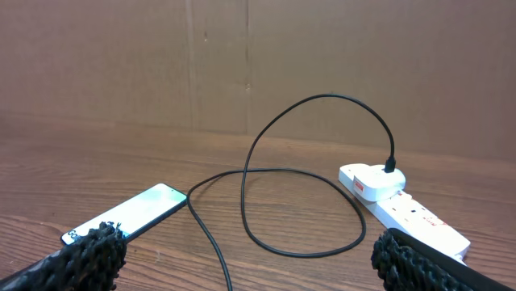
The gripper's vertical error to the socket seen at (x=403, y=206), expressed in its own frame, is 15.8 centimeters down.
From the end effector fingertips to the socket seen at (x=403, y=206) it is 34.1 centimeters.
